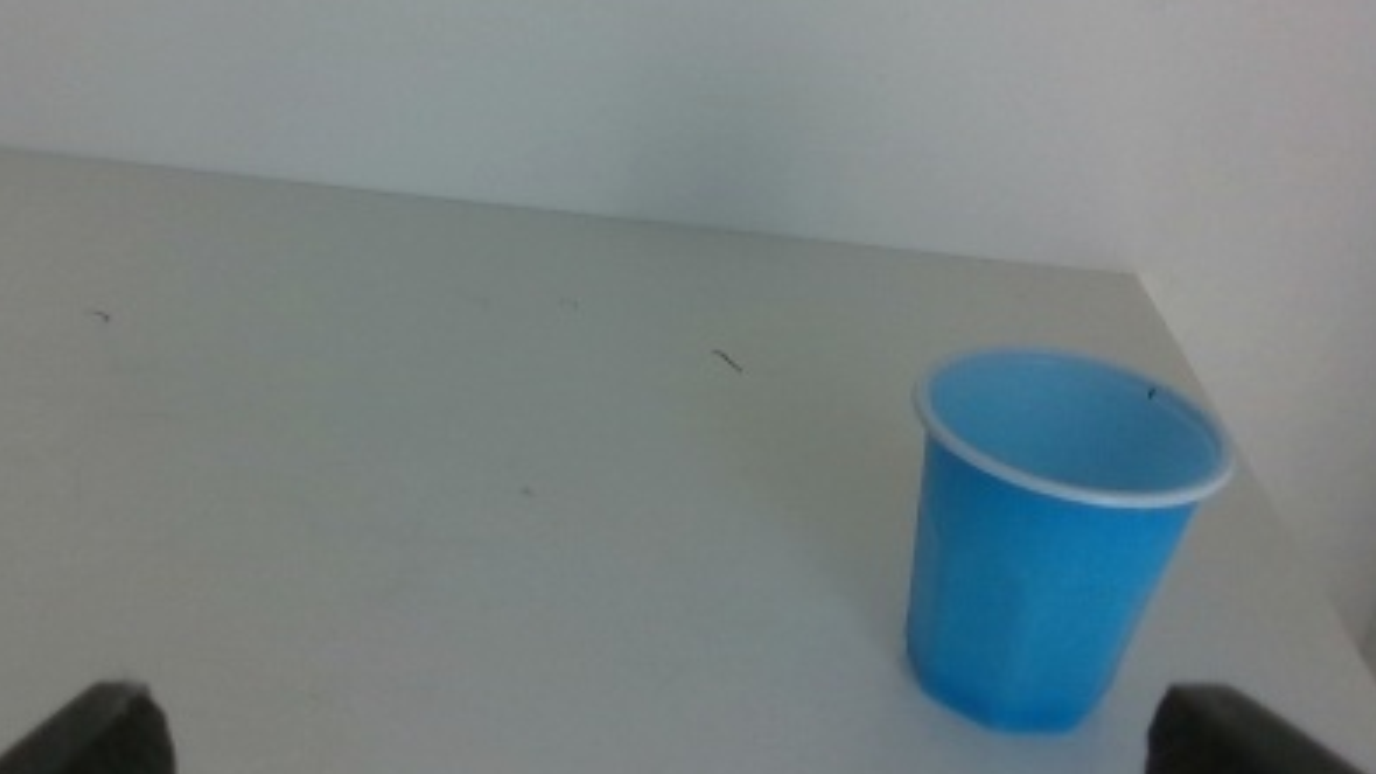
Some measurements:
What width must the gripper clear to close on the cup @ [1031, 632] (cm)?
5.6
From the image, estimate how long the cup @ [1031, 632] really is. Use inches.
3.6
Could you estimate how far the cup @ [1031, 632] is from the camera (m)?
0.364
